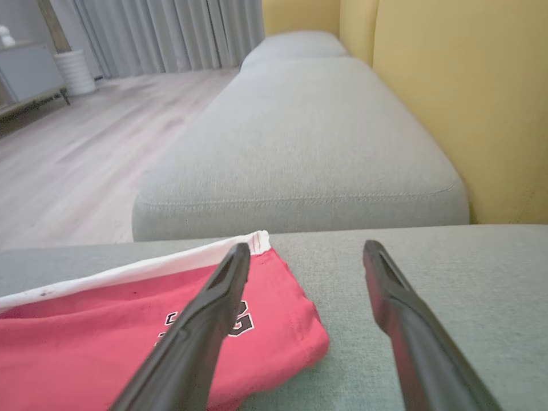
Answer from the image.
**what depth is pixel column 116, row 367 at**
18.1 centimetres

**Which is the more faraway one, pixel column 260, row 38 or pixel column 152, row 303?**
Pixel column 260, row 38

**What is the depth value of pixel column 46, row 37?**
267.5 centimetres

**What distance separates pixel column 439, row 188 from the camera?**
41.5 centimetres

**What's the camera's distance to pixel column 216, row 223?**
44.5 centimetres

